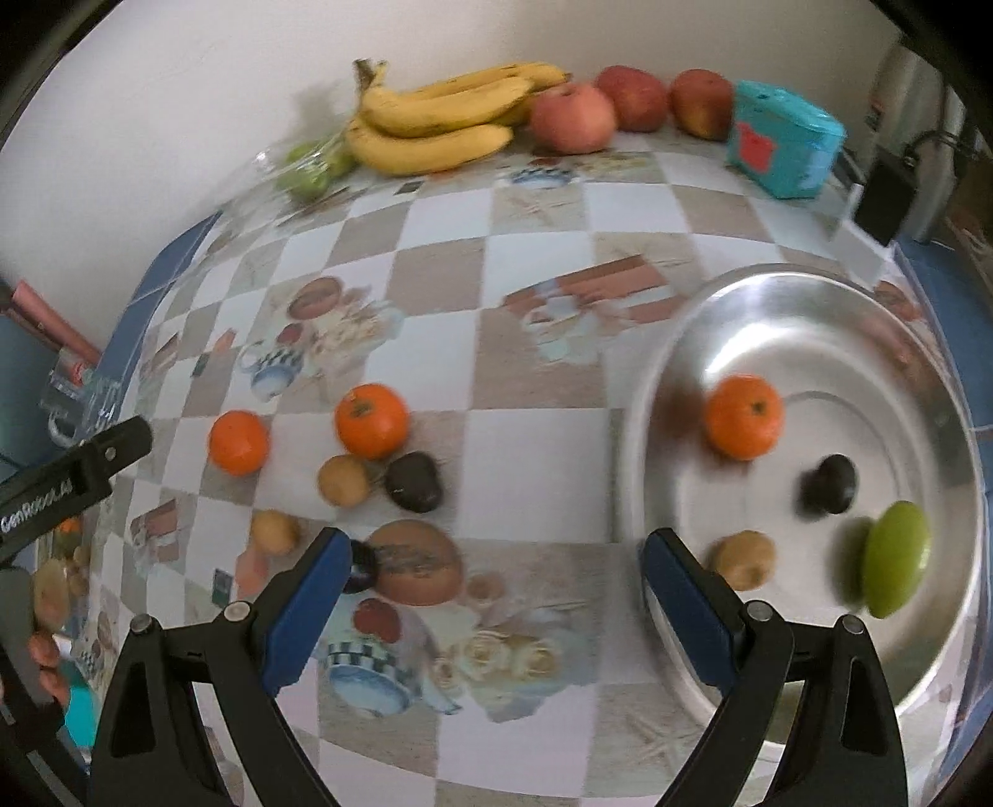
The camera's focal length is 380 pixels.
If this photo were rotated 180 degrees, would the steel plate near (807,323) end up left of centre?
yes
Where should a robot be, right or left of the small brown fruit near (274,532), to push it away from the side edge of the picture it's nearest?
left
